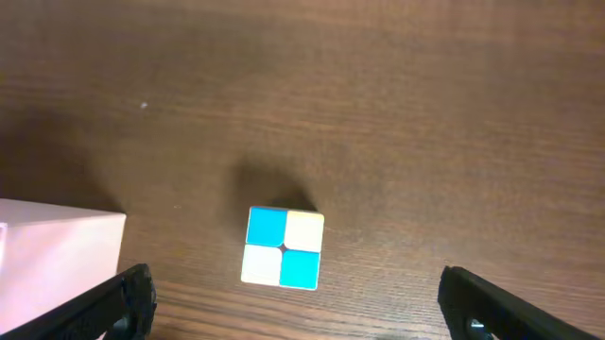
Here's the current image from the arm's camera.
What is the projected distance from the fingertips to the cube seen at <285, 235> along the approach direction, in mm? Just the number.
94
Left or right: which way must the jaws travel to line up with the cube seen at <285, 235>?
left
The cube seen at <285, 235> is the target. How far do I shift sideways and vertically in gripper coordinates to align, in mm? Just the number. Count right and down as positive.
(-10, 53)
